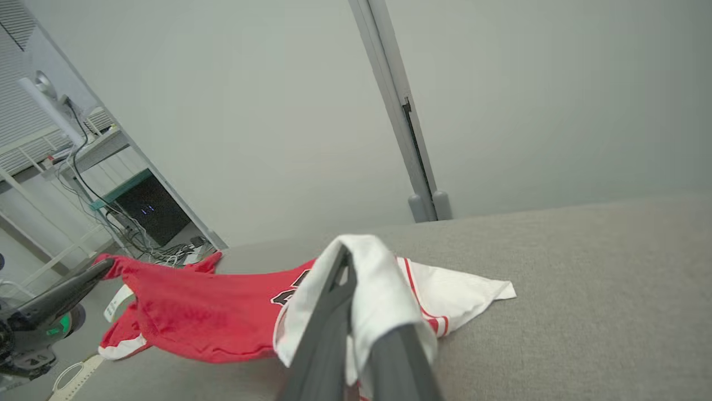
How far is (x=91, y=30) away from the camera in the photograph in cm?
86.3

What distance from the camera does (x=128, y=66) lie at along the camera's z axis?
897mm

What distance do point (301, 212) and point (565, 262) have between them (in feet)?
2.748

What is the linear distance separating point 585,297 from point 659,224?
0.152m

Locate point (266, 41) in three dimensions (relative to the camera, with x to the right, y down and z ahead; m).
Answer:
(-0.223, -0.394, 0.716)

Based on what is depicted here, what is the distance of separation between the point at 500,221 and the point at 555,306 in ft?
0.547

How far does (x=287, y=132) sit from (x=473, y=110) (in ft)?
1.681

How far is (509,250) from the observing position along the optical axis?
13.70 inches

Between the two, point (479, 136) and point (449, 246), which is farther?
point (479, 136)

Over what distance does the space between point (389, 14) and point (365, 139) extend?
0.284 metres

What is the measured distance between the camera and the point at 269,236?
115.8 cm

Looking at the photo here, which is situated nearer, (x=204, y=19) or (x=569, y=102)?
(x=569, y=102)

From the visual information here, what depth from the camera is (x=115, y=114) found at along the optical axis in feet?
3.418

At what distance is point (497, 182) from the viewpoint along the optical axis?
717 millimetres

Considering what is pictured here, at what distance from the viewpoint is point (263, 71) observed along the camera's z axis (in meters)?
0.764

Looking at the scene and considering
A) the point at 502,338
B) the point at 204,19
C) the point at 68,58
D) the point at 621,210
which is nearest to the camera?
the point at 502,338

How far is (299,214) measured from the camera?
1.027 metres

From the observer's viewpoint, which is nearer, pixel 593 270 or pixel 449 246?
pixel 593 270

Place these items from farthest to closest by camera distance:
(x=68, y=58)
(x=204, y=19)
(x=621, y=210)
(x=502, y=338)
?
(x=68, y=58), (x=204, y=19), (x=621, y=210), (x=502, y=338)

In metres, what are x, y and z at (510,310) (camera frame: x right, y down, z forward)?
(0.160, 0.113, 0.275)

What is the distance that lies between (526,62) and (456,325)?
0.550 m

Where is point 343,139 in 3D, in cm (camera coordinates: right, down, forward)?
(-3.6, -17.0, 79.9)

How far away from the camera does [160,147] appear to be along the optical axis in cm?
106.8
